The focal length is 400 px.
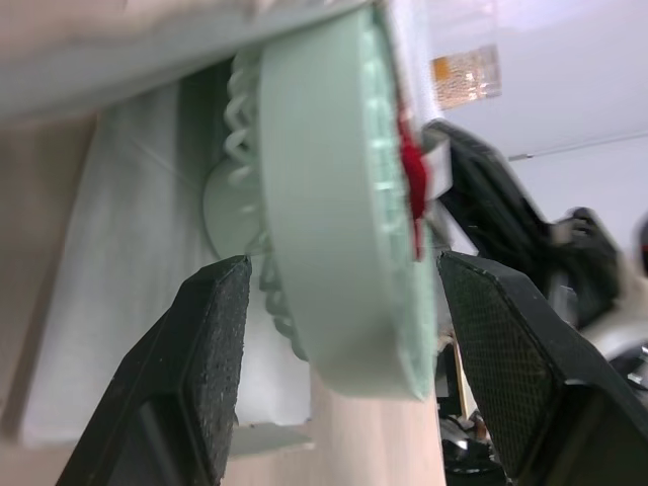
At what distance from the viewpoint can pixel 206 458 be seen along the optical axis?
62 mm

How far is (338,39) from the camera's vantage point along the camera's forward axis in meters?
0.08

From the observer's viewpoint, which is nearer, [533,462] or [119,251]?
[533,462]

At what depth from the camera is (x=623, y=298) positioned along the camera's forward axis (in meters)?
0.16

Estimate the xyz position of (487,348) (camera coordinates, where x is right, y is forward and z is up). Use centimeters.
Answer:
(3.0, 7.2, -1.9)

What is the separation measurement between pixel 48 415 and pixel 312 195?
88 millimetres

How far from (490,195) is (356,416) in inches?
8.27

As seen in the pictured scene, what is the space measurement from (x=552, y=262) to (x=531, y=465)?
0.13 m

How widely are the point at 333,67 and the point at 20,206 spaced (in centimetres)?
8.7

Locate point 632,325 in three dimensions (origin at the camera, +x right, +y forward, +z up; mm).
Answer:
(121, 155, -32)

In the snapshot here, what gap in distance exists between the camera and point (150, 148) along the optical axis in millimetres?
141

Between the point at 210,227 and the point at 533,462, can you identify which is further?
the point at 210,227

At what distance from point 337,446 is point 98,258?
212mm

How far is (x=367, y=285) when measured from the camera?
0.267ft

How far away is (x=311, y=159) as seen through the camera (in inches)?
3.11

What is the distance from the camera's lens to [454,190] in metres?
0.17

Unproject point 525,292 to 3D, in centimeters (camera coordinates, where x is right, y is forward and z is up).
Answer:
(3.7, 7.2, -0.9)

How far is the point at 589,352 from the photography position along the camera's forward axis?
61mm

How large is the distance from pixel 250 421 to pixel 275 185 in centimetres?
12.9

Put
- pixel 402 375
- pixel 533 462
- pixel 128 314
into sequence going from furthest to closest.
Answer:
pixel 128 314, pixel 402 375, pixel 533 462

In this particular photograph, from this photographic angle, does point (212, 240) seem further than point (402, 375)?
Yes

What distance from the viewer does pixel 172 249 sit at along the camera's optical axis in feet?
0.48

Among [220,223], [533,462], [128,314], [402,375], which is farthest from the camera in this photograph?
[220,223]
